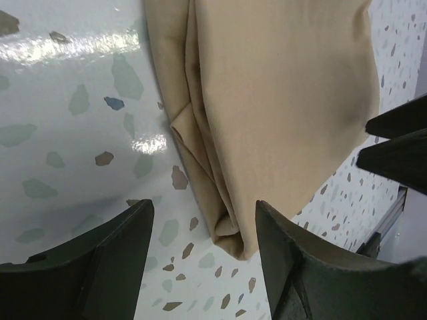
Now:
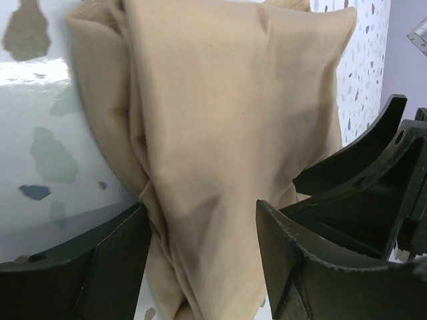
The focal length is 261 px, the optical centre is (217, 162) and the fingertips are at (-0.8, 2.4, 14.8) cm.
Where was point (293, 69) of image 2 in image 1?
[326, 13]
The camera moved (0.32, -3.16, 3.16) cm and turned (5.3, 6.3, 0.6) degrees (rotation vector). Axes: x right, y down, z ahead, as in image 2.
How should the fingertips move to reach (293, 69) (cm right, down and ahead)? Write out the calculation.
Same point in image 1: (326, 13)
Lens distortion: small
Corrected for the turn = (326, 13) rotated by (-5.3, -6.3, -0.6) degrees = (288, 47)
Shift in y = 47 - 69 = -22 px
Pixels from centre = 47 - 162 = -115 px
Depth = (focal length * move down - pixels from centre * move ahead) / shift = (261 * (-3.16) - (-115) * 3.16) / (-22) = (-824.76 - (-363.4)) / (-22) = -461.36 / (-22) = 21.0 cm
Right of the camera = (x - centre x) * depth / focal length = (293 - 217) * 21.0 / 261 = 6.1 cm
Down from the camera = (y - centre y) * depth / focal length = (69 - 162) * 21.0 / 261 = -7.5 cm
From the fingertips = (right, down, depth) - fingertips = (6.1, -7.5, 21.0) - (-0.8, 2.4, 14.8) = (6.9, -9.9, 6.2) cm
Is that point where the fingertips would close? no
